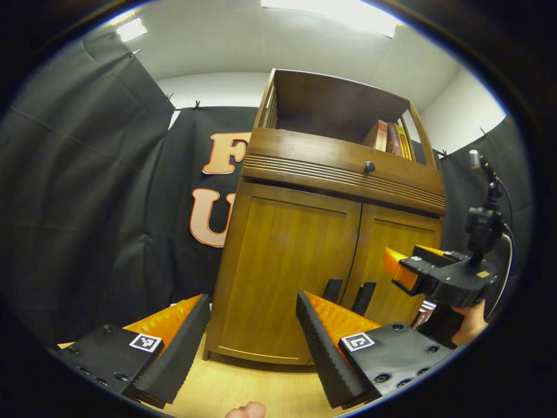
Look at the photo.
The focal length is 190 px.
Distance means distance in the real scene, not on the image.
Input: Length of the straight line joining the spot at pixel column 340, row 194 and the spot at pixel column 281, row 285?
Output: 26.1 centimetres.
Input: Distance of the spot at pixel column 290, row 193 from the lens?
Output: 39.5 centimetres.
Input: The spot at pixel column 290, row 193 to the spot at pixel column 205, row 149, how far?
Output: 102.1 centimetres.
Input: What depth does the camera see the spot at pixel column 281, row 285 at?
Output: 38.0 centimetres.
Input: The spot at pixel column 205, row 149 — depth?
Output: 115.7 centimetres.
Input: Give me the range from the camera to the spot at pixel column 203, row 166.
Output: 114.2 centimetres.
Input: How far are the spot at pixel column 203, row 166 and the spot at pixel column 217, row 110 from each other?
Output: 57.0 centimetres.
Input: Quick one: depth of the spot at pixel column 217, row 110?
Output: 121.7 centimetres.
